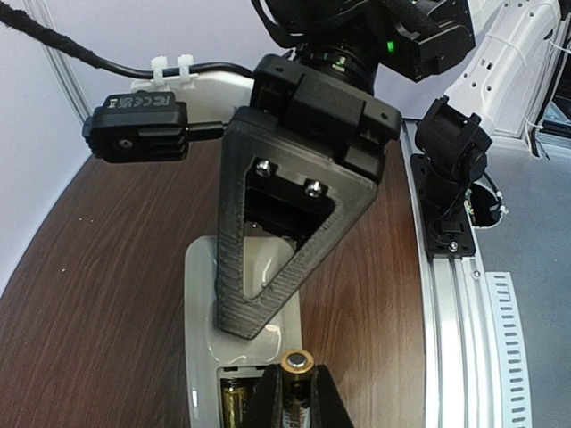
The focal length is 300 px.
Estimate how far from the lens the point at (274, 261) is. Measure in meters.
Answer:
It's 0.121 meters away.
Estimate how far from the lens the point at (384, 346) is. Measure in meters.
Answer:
It's 0.290 meters away.
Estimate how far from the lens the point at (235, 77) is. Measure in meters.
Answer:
It's 0.131 meters away.
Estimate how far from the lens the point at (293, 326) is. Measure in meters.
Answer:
It's 0.117 meters away.
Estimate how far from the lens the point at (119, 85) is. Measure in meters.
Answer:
It's 0.553 meters away.
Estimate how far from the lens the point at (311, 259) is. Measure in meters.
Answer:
It's 0.112 meters away.
